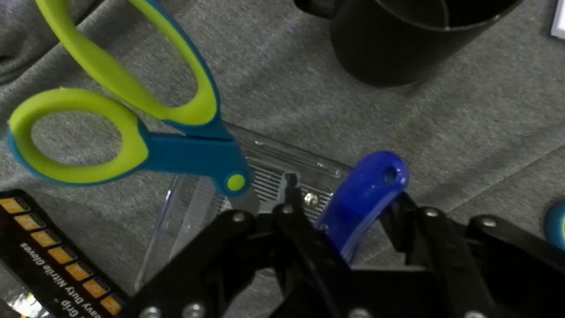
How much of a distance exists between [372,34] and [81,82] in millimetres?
222

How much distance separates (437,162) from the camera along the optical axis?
23.5 centimetres

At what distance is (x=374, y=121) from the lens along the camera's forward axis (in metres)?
0.24

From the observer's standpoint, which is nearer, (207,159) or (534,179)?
(207,159)

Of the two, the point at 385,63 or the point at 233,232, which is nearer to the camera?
the point at 233,232

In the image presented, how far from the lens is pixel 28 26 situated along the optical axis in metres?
0.23

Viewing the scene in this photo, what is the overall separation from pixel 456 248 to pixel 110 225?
0.24m

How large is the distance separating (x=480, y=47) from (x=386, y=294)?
0.739ft

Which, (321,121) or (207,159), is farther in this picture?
(321,121)

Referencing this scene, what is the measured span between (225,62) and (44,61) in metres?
0.13

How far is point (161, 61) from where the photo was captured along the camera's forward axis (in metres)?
0.25

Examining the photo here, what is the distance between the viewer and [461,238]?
0.10 metres

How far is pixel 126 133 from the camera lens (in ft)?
0.45

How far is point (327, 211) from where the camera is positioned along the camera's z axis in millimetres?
163

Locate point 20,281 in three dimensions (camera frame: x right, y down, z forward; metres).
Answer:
(-0.155, 0.071, 0.192)

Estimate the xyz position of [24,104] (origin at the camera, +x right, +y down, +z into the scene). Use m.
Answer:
(-0.094, -0.021, 0.118)

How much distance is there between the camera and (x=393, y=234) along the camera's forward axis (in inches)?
5.67
